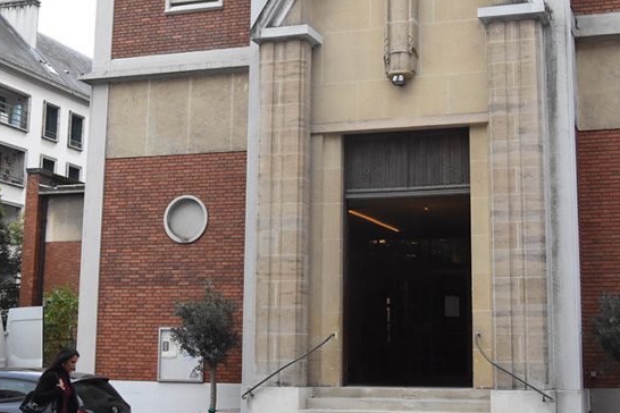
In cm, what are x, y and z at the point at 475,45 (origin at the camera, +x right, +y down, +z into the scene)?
(270, -262, 1715)

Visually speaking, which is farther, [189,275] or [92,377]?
[189,275]

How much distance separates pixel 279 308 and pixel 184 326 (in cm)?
185

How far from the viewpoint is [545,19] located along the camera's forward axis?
1656 cm

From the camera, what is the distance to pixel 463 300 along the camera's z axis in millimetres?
21690

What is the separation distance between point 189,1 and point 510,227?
800 cm

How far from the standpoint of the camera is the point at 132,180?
65.8 feet

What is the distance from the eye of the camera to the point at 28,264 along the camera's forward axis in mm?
25643

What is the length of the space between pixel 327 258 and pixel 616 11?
20.8 feet

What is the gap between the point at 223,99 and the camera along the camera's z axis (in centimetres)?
1959

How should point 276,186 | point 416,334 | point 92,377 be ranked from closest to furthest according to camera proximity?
point 92,377 < point 276,186 < point 416,334

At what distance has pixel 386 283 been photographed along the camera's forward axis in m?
21.4

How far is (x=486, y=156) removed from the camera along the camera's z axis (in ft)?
55.3

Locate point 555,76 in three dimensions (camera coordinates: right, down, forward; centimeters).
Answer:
(387, -204, 1651)

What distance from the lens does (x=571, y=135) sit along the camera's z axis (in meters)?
16.4

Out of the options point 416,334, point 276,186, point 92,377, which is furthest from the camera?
point 416,334

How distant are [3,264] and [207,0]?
25661mm

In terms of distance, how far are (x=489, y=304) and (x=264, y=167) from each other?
14.1 ft

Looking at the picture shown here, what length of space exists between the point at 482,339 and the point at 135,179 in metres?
7.35

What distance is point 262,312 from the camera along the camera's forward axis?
17.2 meters

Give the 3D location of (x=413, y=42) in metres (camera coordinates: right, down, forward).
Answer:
(1.71, -2.71, 17.35)

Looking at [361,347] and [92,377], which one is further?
[361,347]
